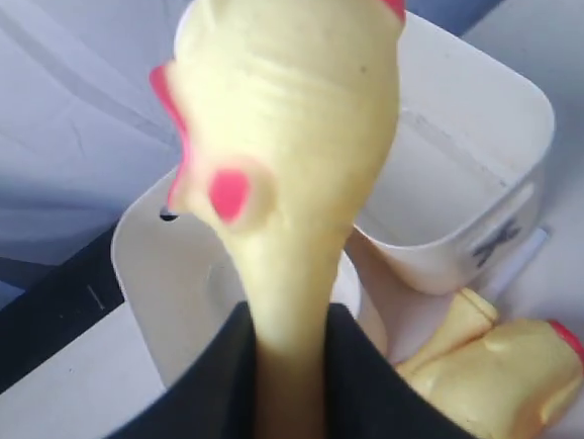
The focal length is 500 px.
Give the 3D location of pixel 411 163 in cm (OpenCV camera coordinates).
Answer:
(13.5, -6.3, 56.2)

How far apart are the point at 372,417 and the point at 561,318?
0.44 metres

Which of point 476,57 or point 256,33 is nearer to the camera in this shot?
point 256,33

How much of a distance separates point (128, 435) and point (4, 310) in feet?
3.56

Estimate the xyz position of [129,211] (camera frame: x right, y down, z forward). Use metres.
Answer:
(-0.163, -0.008, 0.498)

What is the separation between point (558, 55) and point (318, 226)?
0.56 m

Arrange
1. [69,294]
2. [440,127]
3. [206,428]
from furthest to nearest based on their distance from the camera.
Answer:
[69,294]
[440,127]
[206,428]

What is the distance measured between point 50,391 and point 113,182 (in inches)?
11.00

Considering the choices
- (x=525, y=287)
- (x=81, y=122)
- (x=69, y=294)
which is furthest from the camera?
(x=69, y=294)

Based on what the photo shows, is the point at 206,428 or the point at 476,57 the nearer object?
the point at 206,428

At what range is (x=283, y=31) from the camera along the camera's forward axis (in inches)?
3.69

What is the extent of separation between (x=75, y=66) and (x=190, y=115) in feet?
1.70

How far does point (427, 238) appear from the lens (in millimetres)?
516

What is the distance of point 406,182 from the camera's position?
1.820 feet

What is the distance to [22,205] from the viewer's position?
0.75 m

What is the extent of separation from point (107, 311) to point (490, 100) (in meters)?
0.72

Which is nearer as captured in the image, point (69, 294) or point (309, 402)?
point (309, 402)

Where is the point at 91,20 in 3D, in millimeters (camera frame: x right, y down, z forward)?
(-211, -209, 520)

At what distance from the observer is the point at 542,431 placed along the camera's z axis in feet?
1.29

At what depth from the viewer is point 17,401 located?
632 mm

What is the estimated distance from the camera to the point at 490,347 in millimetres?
392

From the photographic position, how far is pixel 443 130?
1.839 ft

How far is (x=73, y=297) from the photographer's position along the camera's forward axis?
3.078ft
